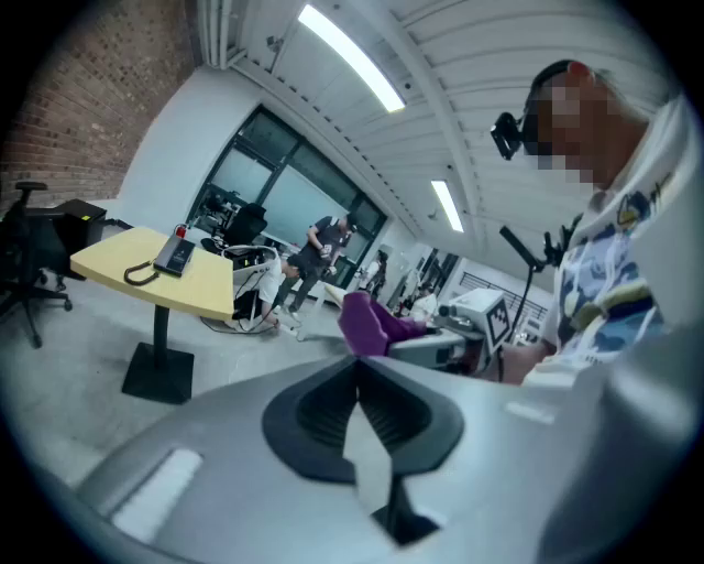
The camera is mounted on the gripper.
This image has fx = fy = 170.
please estimate depth for the spot at pixel 279,333
(Unit: metres) Leave out the unit. 1.68
Along the camera's depth axis, how much farther is the spot at pixel 336,208 than the spot at pixel 384,347 in metres? Leave out the unit. 2.93
The spot at pixel 348,322: less than 0.3m from camera? True or false? True.
From the camera, how far is the spot at pixel 385,230 in metres? Leave out the unit. 3.70
In this image, is the spot at pixel 278,171 over 1m away from the camera? True or false? True.
